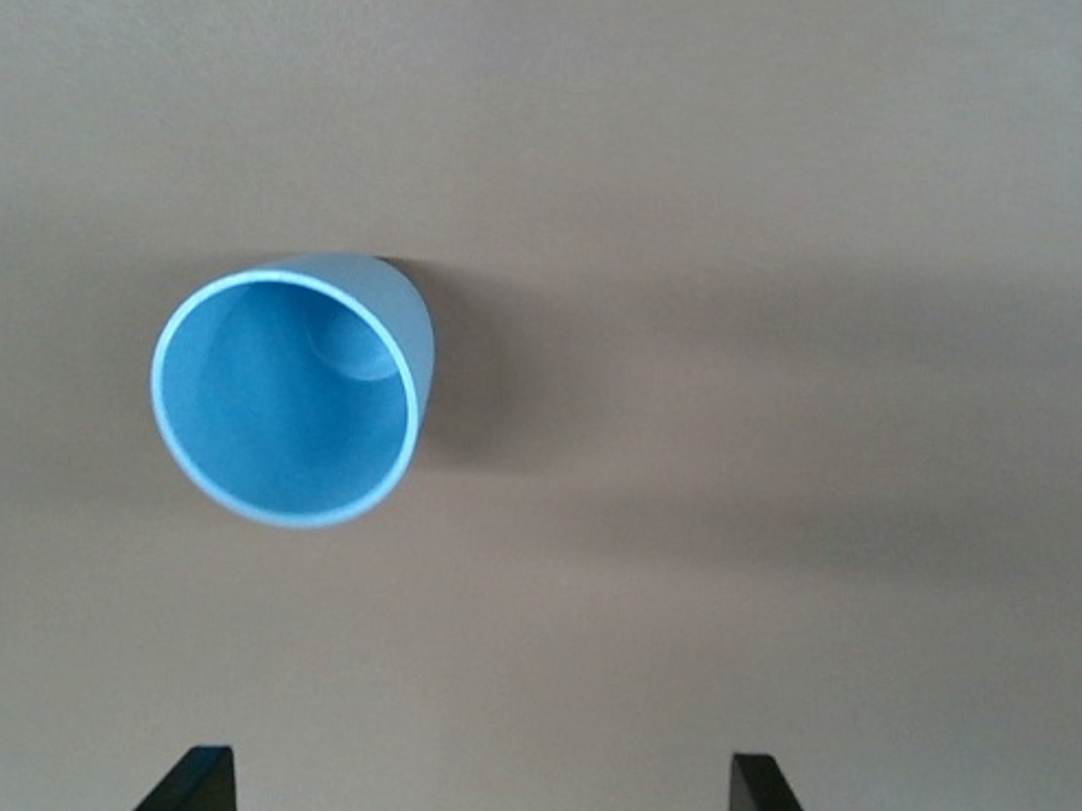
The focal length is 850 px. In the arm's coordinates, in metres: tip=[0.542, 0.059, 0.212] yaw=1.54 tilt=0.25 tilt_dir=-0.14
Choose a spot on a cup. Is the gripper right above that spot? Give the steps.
Cup: at (293, 366)
Going straight down, the gripper lands at: (527, 425)
Offset right in the image ~ -0.091 m
Offset up in the image ~ 0.031 m
Image right, in the arm's axes = (cos(yaw), sin(yaw)) = (cos(1.54), sin(1.54)) = (0.031, 1.000)
Image up, in the arm's axes = (-sin(yaw), cos(yaw)) = (-1.000, 0.031)
Move = offset right * image right + offset up * image up = -0.091 * (0.031, 1.000) + 0.031 * (-1.000, 0.031) = (-0.034, -0.090) m
New position = tip + move = (0.542, 0.059) + (-0.034, -0.090) = (0.508, -0.031) m
Length of the move = sqrt((-0.034)**2 + (-0.090)**2) = 0.096 m
Lined up (within 0.02 m)? 0.096 >= 0.02, so no
